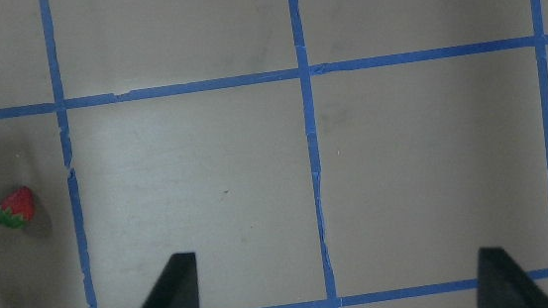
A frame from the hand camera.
**How big is the sideways gap from the hand to the strawberry at (15, 212), and which way (centimetres)? Number only. Use signs: + is right.**
-28.3

**how far till the fingertips are even with the strawberry at (15, 212)
Answer in centimetres. Number only.**
26.2

